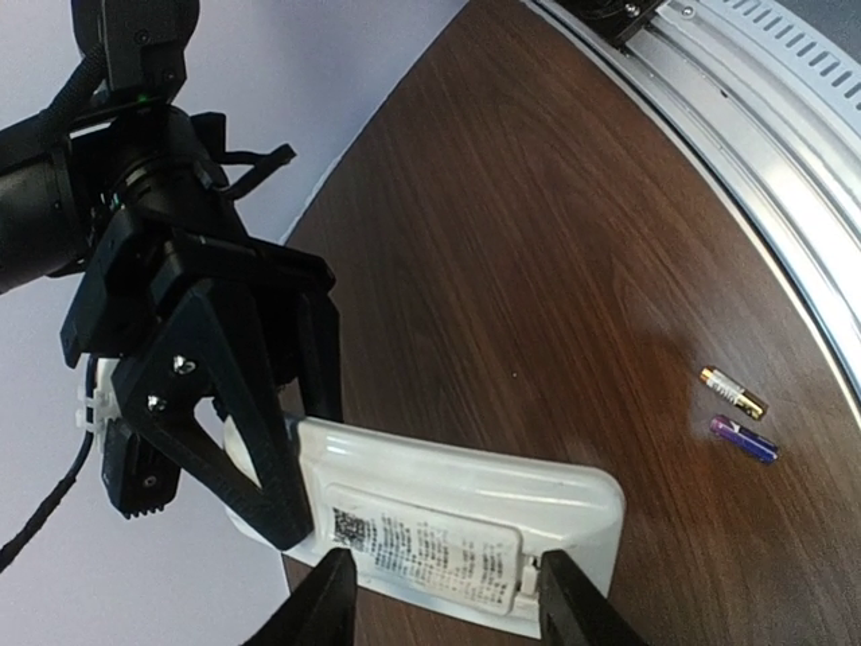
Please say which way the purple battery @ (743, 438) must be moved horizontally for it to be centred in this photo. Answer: left
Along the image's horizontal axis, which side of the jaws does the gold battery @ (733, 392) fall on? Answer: right
